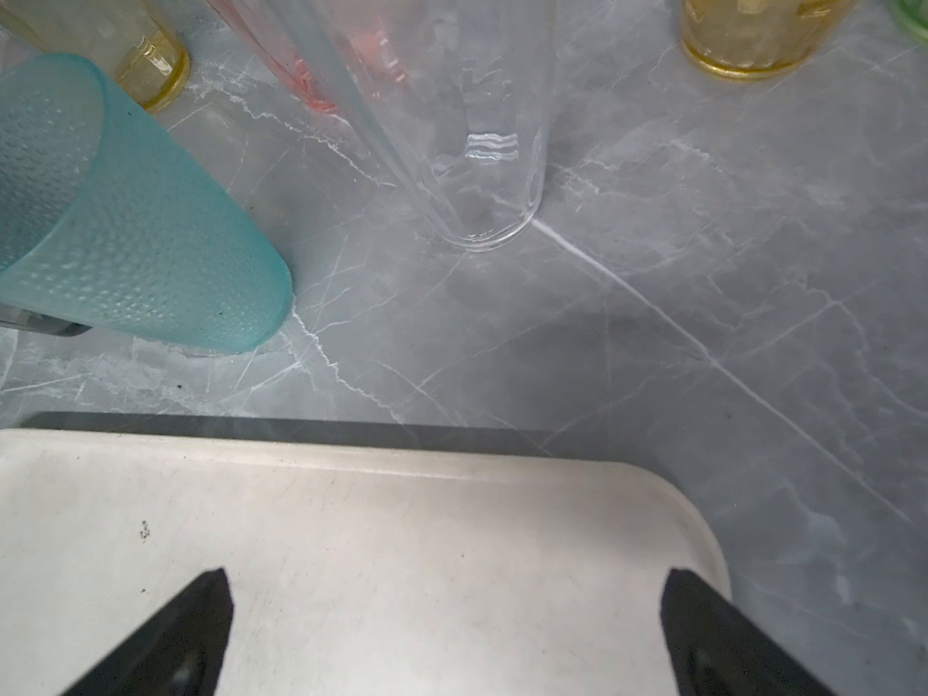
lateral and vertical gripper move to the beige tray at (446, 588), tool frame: 3 mm right, 75 mm down
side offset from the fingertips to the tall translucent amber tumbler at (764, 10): 128 mm right
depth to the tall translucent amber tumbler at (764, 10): 174 mm
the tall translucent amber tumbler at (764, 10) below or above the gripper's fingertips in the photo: above
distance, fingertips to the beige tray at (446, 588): 93 mm
